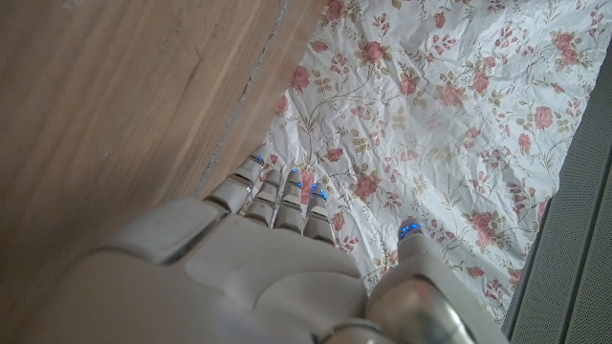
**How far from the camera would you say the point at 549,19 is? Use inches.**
About 24.5 in

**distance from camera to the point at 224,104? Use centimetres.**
About 24.8 cm

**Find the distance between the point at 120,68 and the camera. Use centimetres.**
About 11.2 cm

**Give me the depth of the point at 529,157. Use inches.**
About 24.2 in

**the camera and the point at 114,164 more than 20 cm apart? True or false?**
False

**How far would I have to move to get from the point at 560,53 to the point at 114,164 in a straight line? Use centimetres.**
About 105.0 cm

